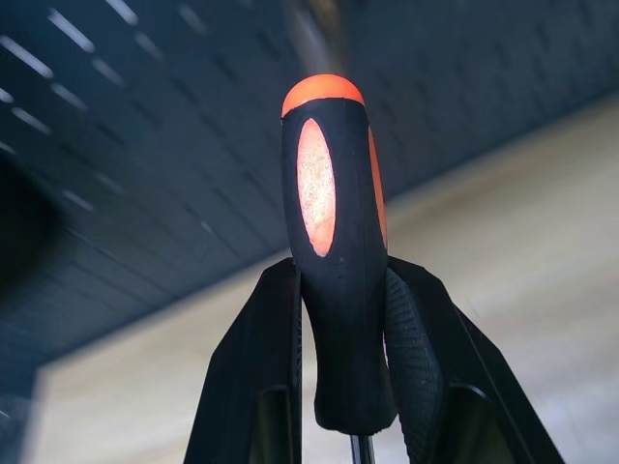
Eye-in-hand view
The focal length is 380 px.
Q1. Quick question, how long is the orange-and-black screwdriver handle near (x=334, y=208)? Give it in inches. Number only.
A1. 3.3

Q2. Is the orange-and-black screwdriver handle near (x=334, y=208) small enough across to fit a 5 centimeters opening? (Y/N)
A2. Y

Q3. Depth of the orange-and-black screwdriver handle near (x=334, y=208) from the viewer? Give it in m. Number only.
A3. 0.086

